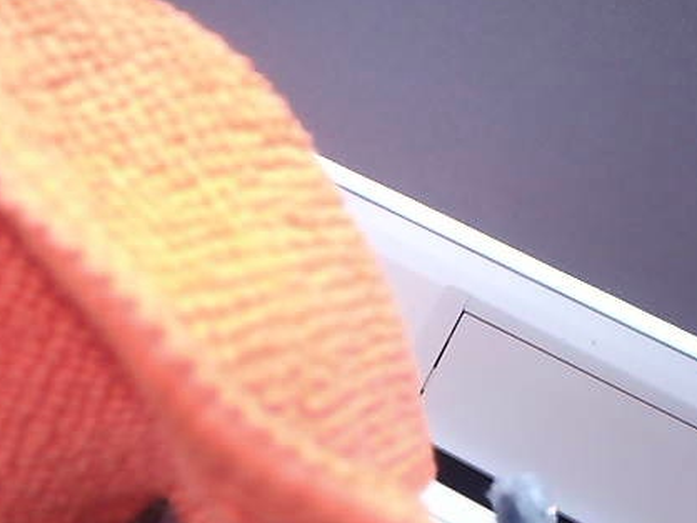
closer one (the point at (652, 410), the point at (115, 192)) - The point at (115, 192)
measured depth of the point at (604, 385) - 37 centimetres
the point at (352, 150) depth from viewpoint - 40 centimetres
the point at (449, 80) depth value - 35 centimetres
measured depth of the point at (564, 205) - 36 centimetres
the point at (567, 272) depth (from camera) - 39 centimetres
